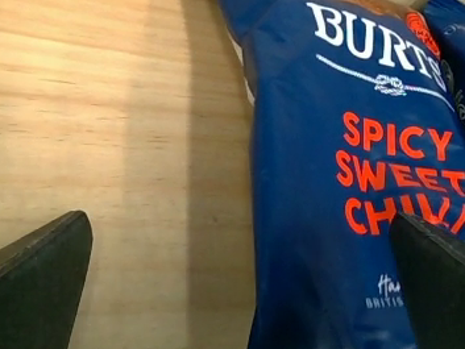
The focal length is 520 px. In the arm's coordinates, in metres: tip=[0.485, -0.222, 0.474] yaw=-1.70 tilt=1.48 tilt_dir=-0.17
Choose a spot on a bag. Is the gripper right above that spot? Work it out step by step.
Bag: pixel (358, 142)
Where the gripper would land: (204, 269)
Gap right in the image ~ 0.042 m
Gap up in the image ~ 0.041 m
Image right, in the arm's axes = (cos(yaw), sin(yaw)) = (cos(-1.70), sin(-1.70)) = (-0.129, -0.992)
Image up, in the arm's axes = (-sin(yaw), cos(yaw)) = (0.992, -0.129)
Move = gap right * image right + gap up * image up = 0.042 * (-0.129, -0.992) + 0.041 * (0.992, -0.129) = (0.035, -0.047) m
Goal = tip + move = (0.485, -0.222) + (0.035, -0.047) = (0.520, -0.269) m
Distance to move = sqrt(0.035**2 + (-0.047)**2) = 0.059 m
Lined up (within 0.02 m)? 0.059 >= 0.02, so no
